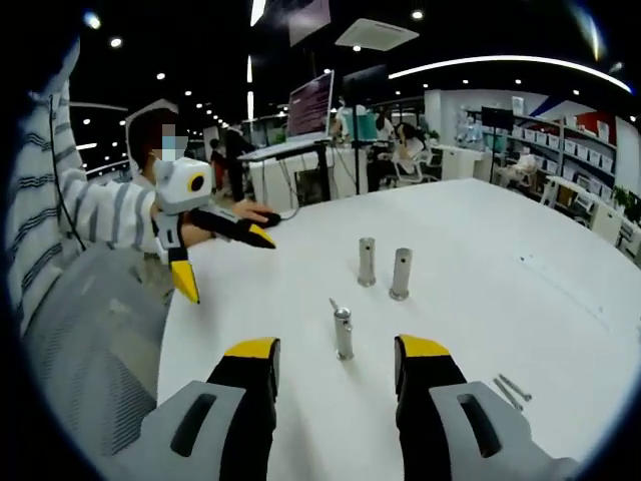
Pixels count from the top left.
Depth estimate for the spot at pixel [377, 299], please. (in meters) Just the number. 0.259
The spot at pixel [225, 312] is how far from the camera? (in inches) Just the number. 9.9
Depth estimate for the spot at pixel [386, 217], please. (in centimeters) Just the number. 47.5
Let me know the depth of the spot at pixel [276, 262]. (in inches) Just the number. 14.0
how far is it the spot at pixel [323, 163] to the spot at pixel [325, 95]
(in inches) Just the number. 12.1
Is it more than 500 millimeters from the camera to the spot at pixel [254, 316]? no
